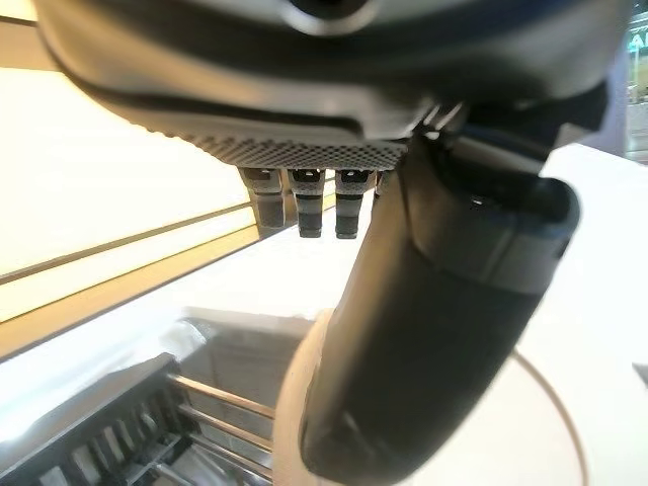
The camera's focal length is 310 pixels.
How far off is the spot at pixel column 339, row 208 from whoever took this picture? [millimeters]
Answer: 154 millimeters.
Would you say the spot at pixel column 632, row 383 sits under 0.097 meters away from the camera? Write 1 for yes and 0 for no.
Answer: 0
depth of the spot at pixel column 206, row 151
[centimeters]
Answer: 7.3 centimeters.
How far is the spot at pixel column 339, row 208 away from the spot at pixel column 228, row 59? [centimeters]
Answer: 11.1 centimeters.
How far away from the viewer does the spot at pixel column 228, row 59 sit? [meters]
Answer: 0.045 meters.
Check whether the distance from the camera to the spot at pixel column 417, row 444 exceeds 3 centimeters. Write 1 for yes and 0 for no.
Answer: 1
